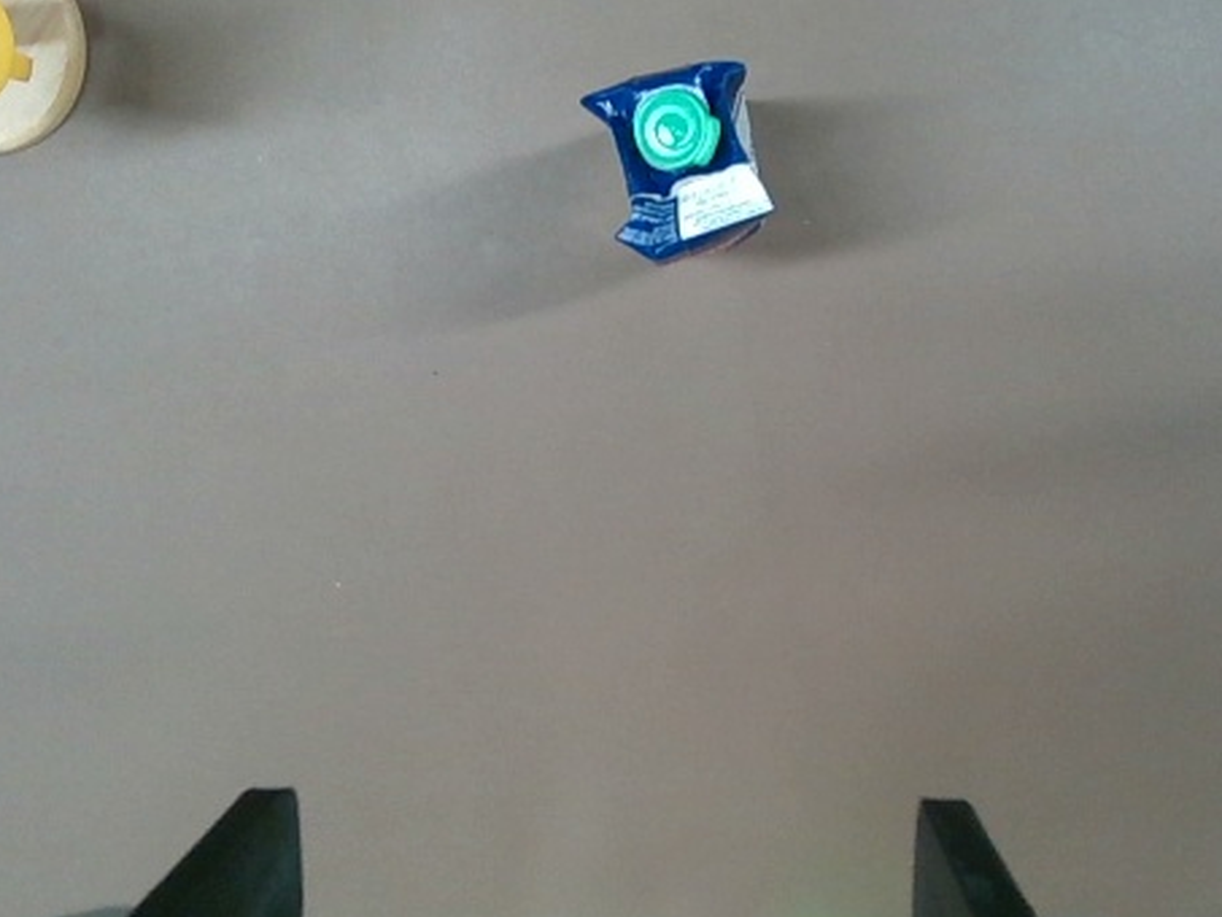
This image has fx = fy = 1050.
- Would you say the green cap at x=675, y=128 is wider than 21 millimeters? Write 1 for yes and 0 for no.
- 1
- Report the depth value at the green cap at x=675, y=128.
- 421 millimeters
